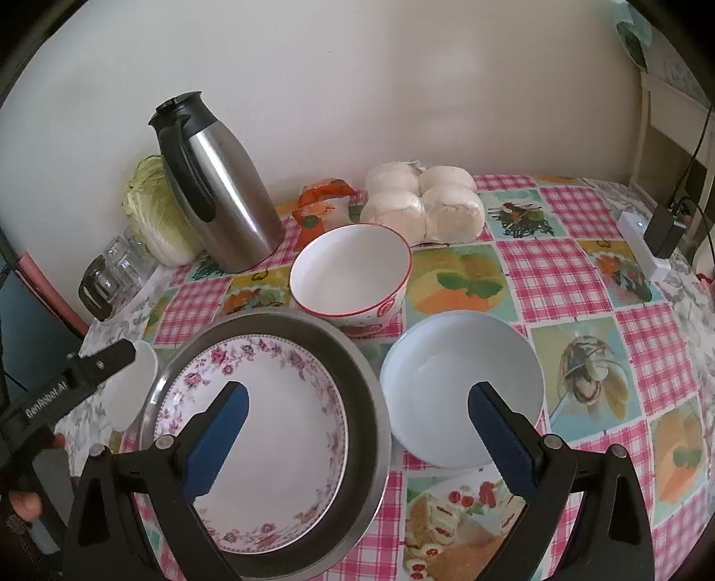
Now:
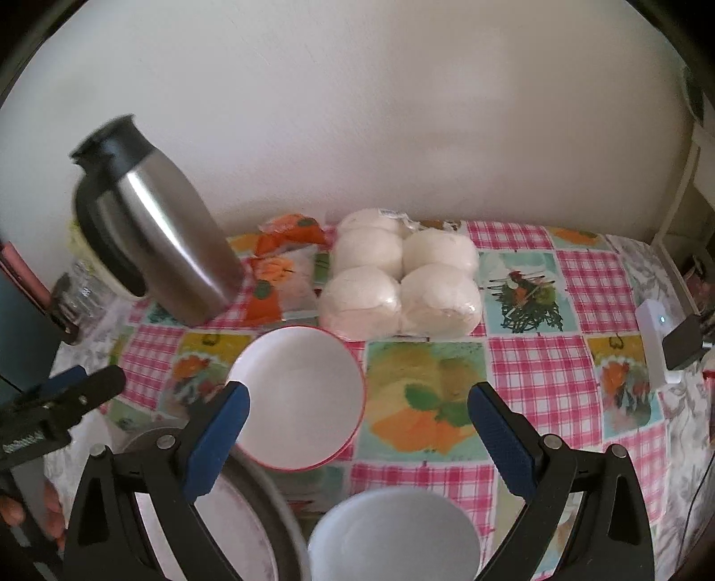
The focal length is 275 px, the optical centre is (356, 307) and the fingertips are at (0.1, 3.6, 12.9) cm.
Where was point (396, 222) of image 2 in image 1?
[411, 167]
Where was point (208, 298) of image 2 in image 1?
[255, 246]
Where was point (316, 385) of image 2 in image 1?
[367, 269]
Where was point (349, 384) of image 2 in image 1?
[396, 252]
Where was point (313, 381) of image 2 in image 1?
[365, 268]
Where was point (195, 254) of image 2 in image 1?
[249, 204]
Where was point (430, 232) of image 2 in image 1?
[437, 166]
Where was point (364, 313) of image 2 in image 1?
[398, 214]
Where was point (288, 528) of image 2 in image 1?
[357, 364]
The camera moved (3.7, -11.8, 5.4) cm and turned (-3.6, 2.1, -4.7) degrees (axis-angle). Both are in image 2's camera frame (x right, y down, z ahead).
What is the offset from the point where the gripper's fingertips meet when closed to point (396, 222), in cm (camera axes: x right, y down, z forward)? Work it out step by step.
Match in image 1: (411, 167)
Lens distortion: too large to triangulate
Estimated depth ≈ 26.5 cm
Right of the camera ≈ 4.0 cm
Down from the camera ≈ -8.5 cm
Offset = (right, down, depth) - fingertips = (4.0, -8.5, 26.5) - (0.1, 3.6, 12.9) = (3.9, -12.1, 13.6) cm
Between the fingers? no
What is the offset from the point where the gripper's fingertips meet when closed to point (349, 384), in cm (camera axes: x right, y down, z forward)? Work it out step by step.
Match in image 1: (396, 252)
Lens distortion: small
With the camera's turn undone = (396, 252) rotated by (3.6, -2.1, 4.7) degrees = (391, 237)
Shift in y = 237 - 384 = -147 px
Pixels from centre = 237 - 307 = -70 px
Depth = (focal length * move down - pixels from centre * move ahead) / shift = (275 * (-11.8) - (-70) * 5.4) / (-147) = (-3245 - (-378)) / (-147) = -2867 / (-147) = 19.5 cm
Right of the camera = (x - centre x) * depth / focal length = (349 - 356) * 19.5 / 275 = -0.5 cm
Down from the camera = (y - centre y) * depth / focal length = (384 - 307) * 19.5 / 275 = 5.5 cm
Offset = (right, down, depth) - fingertips = (-0.5, 5.5, 19.5) - (0.1, 3.6, 12.9) = (-0.6, 1.9, 6.6) cm
Between the fingers? no
